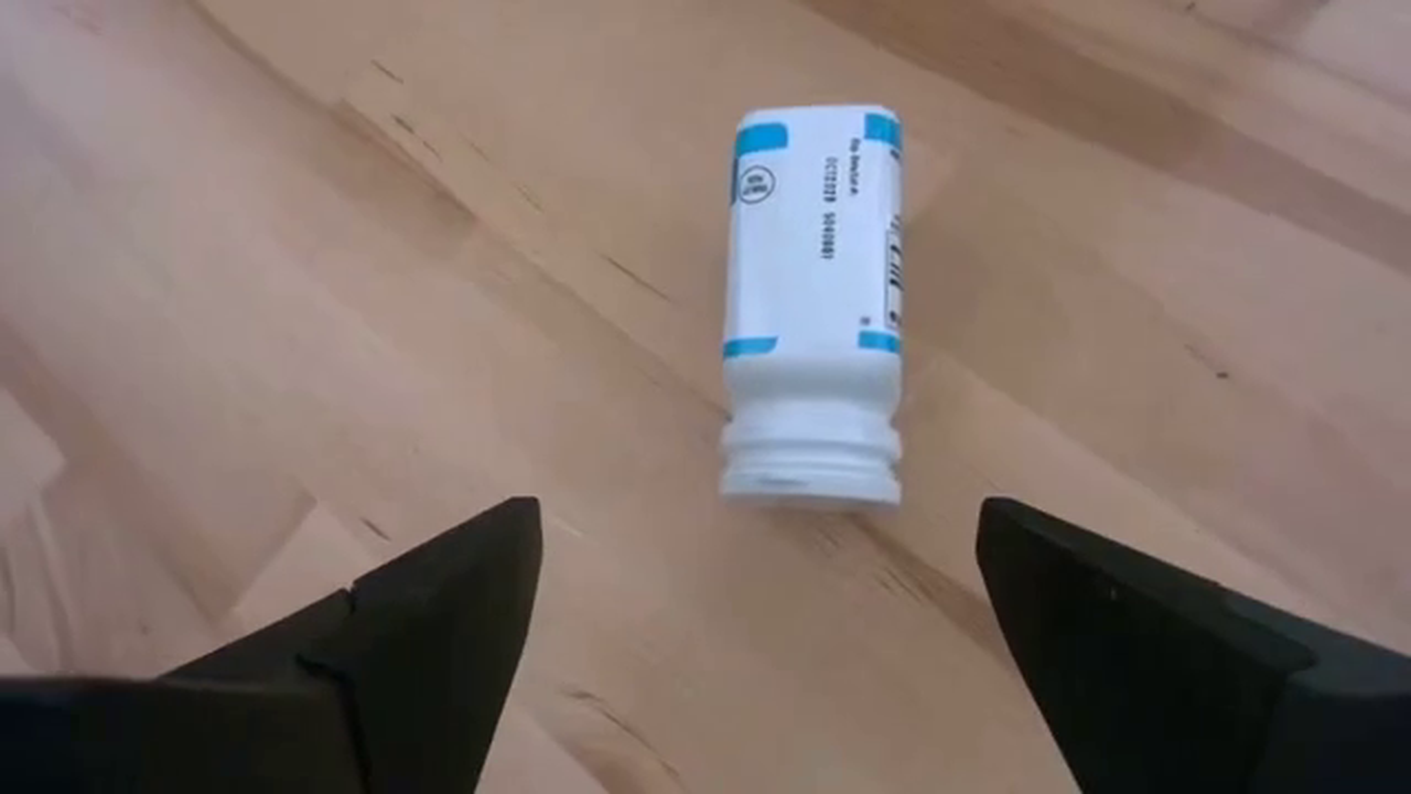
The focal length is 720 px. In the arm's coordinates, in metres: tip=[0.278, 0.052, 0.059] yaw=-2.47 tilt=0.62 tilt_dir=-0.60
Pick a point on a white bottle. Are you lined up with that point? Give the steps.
White bottle: pixel (810, 442)
Going straight down, the gripper lands at: (801, 542)
Error right in the image ≈ 0.005 m
Error up in the image ≈ 0.018 m
Image right, in the arm's axes = (cos(yaw), sin(yaw)) = (cos(-2.47), sin(-2.47)) = (-0.783, -0.622)
Image up, in the arm's axes = (-sin(yaw), cos(yaw)) = (0.622, -0.783)
Move = error right × image right + error up × image up = 0.005 × (-0.783, -0.622) + 0.018 × (0.622, -0.783) = (0.007, -0.017) m
Target = tip + move = (0.278, 0.052) + (0.007, -0.017) = (0.285, 0.035) m
Distance to move = √(0.007² + (-0.017)²) = 0.018 m
Lined up (within 0.02 m)? 0.018 < 0.02, so yes
